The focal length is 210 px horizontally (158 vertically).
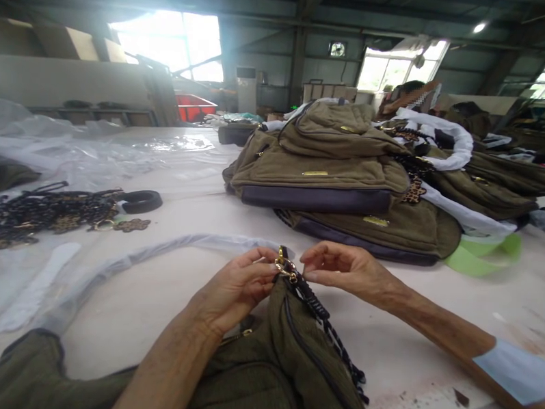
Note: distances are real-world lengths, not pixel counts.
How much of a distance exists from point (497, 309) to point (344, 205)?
11.62 inches

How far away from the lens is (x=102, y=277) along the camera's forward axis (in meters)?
0.332

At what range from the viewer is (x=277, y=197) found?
38.4 centimetres

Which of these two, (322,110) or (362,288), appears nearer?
(362,288)

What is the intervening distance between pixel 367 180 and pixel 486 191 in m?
0.235

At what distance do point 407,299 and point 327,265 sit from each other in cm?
10.0

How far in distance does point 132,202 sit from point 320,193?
1.479 ft

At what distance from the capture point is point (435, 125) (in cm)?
47.7

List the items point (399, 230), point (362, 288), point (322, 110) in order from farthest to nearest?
point (322, 110) → point (399, 230) → point (362, 288)

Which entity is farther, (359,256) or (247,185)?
(247,185)

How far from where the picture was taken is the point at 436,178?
0.416 m

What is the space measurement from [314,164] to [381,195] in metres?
0.142

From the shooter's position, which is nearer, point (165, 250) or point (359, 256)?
point (359, 256)

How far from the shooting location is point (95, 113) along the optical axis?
198.4cm

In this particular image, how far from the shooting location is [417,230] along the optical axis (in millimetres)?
368

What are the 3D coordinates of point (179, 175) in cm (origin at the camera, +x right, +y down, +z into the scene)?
(-30.9, -13.1, 71.9)

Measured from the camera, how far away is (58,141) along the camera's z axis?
783 mm

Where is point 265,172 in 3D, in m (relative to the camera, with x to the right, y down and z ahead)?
(-0.012, -0.083, 0.411)

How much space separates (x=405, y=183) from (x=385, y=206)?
0.066 m

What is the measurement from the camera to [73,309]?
284 mm

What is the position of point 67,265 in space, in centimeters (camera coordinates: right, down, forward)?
(-33.0, 12.9, 36.6)

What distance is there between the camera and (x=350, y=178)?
0.359 metres

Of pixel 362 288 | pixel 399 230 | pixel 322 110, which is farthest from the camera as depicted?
pixel 322 110
